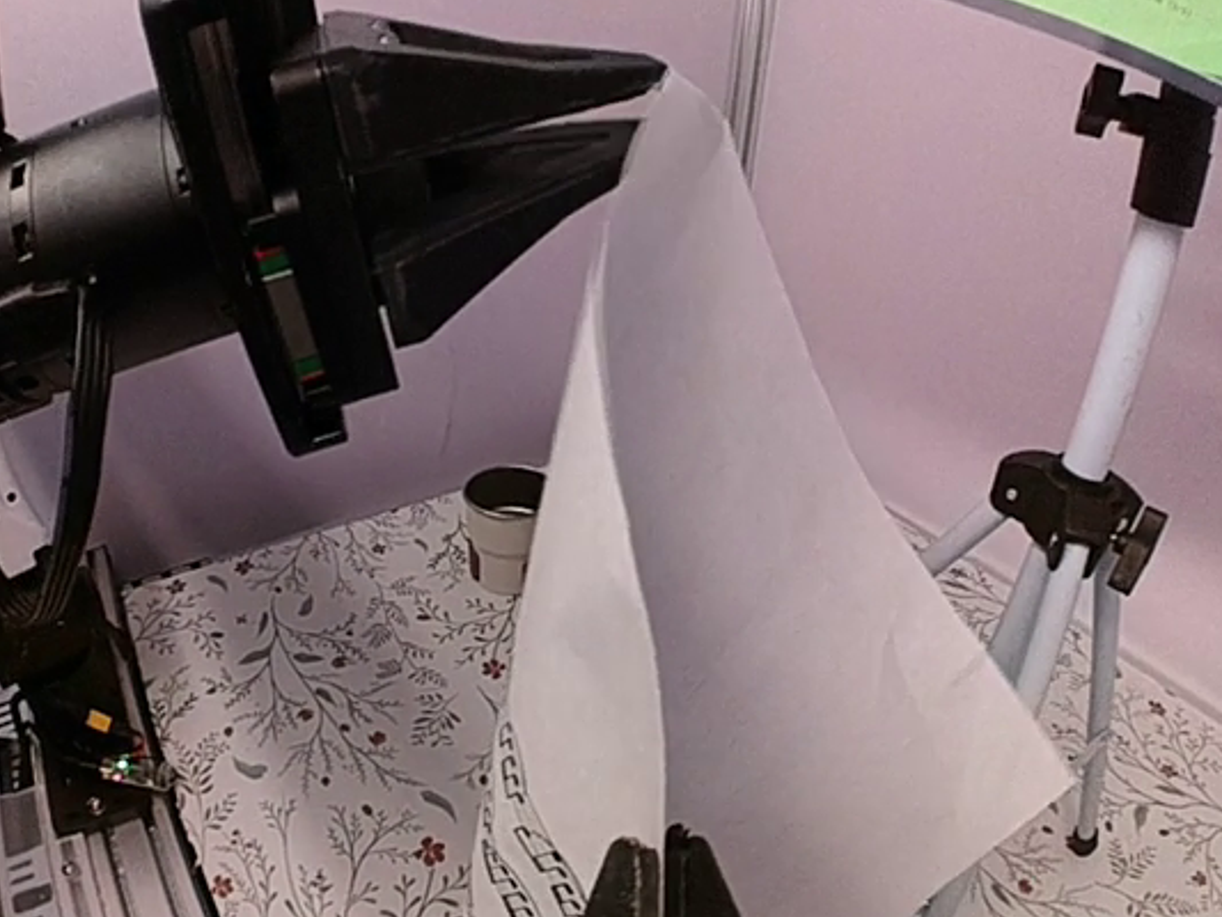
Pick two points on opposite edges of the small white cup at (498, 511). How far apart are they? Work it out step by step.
True span ≈ 10.2 cm
Edge pixels: (482, 586), (508, 465)
Span in pixels = √((508 − 482)² + (586 − 465)²) = 124 px
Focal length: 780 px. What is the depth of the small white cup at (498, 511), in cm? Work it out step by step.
Depth = focal length × true span ÷ span in pixels = 780 × 10.2 ÷ 124 = 64.2 cm
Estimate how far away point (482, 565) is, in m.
0.620
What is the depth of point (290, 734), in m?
0.470
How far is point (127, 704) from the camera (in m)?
0.456
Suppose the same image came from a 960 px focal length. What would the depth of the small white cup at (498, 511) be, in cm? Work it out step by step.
Depth = focal length × true span ÷ span in pixels = 960 × 10.2 ÷ 124 = 79.0 cm
